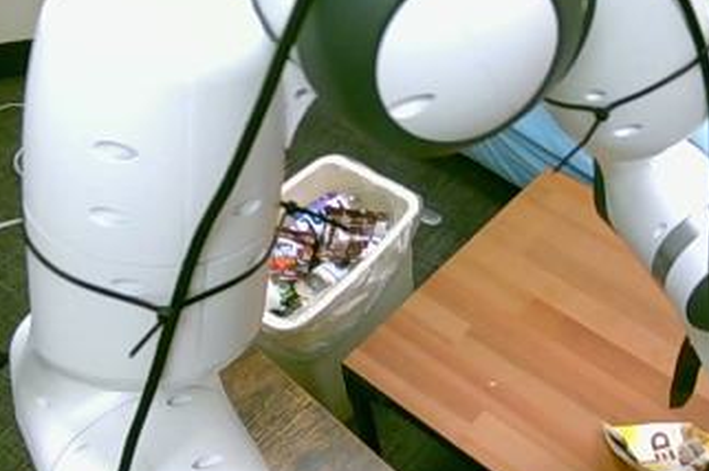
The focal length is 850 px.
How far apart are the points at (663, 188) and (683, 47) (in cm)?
23.1
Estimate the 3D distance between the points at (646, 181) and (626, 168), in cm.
1.8
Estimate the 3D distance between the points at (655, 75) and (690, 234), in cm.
21.7
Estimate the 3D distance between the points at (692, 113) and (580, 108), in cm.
6.2
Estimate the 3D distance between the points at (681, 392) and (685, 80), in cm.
51.1
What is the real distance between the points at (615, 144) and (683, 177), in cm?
20.2
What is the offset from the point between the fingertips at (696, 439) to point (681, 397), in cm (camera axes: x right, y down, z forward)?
-1.1, -3.8, 1.9
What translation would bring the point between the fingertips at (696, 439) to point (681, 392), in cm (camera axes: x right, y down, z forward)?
-1.2, -4.3, 1.4
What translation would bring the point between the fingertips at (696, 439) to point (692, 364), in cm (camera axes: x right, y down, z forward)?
-0.8, -7.7, -1.5
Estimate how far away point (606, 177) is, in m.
0.669
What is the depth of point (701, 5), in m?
0.435
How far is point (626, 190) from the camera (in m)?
0.664
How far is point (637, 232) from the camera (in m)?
0.654
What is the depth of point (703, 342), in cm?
80.0
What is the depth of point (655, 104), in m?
0.432
